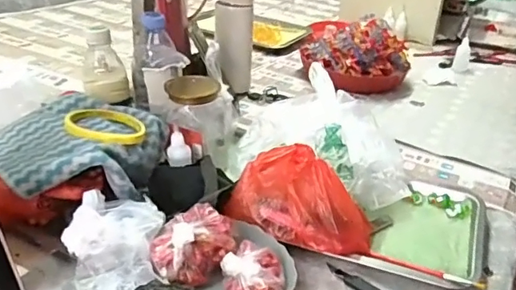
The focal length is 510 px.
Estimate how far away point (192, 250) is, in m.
0.523
